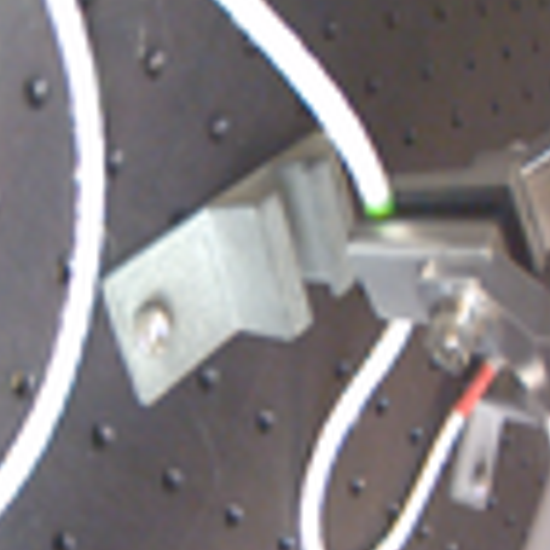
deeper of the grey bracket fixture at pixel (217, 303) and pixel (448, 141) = pixel (448, 141)
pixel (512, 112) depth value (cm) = 28.0
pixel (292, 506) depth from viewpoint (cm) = 19.6
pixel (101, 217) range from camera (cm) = 15.2
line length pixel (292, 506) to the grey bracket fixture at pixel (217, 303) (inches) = 2.4
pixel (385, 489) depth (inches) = 8.9
